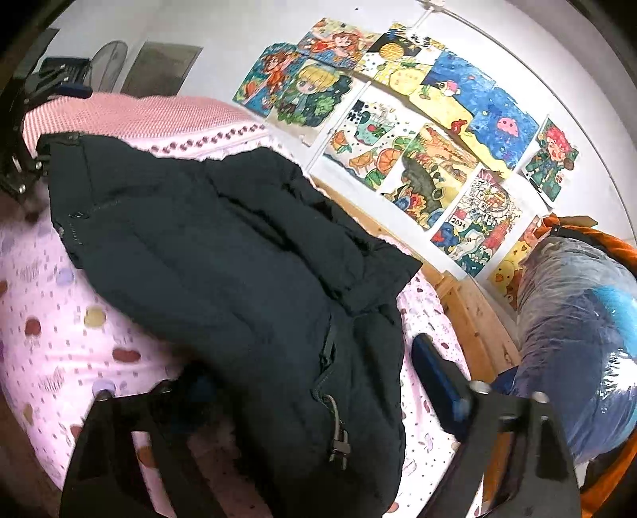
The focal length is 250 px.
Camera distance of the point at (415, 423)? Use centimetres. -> Approximately 21.1 cm.
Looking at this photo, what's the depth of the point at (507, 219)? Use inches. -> Approximately 30.0 in.
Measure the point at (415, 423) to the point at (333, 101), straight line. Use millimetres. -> Approximately 1039 mm.
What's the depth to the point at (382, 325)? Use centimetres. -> Approximately 33.4 cm.
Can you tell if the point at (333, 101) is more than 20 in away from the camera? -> Yep.
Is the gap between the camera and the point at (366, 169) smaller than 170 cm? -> Yep.
